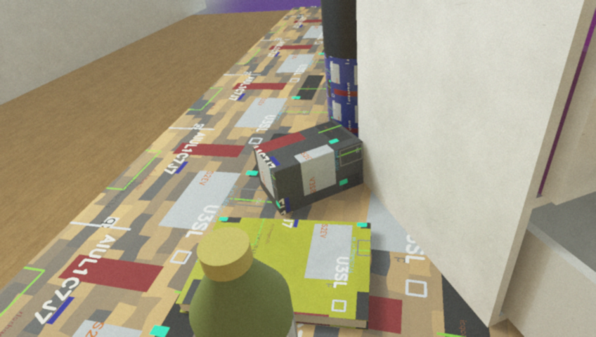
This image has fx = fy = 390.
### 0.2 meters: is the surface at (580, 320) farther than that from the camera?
Yes

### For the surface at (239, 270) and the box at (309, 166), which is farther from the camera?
The box at (309, 166)

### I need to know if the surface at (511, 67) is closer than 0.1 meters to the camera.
No

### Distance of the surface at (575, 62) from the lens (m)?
0.208 meters

